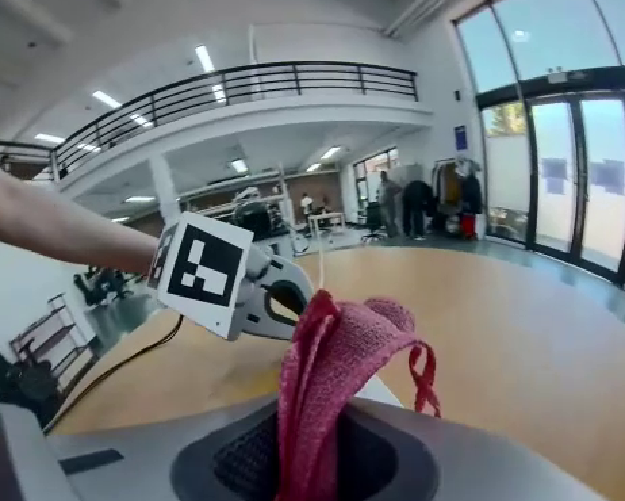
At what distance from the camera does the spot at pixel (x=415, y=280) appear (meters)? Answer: approx. 0.418 m
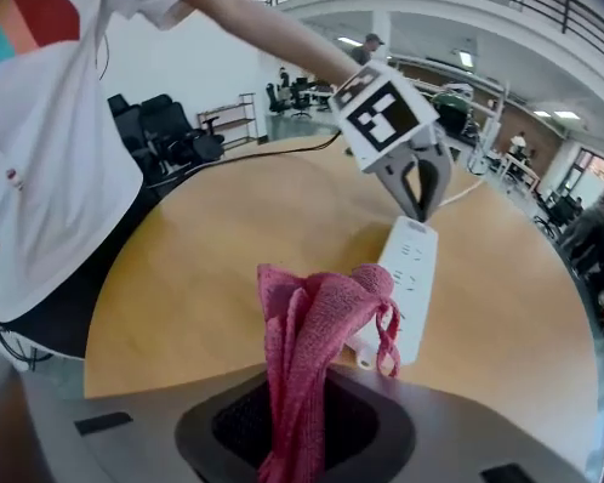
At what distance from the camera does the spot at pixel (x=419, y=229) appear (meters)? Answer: approx. 0.224 m
